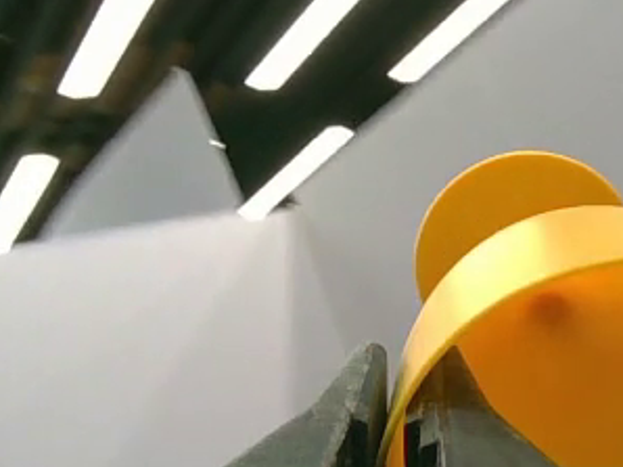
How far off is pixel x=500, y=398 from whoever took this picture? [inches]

7.3 inches.

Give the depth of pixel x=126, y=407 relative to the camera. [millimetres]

980 millimetres.

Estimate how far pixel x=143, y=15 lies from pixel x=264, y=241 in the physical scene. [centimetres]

214.9 centimetres.

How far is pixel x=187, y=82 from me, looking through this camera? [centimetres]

136.6 centimetres.

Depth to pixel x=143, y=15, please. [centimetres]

309.6 centimetres.

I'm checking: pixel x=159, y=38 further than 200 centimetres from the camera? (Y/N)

Y.

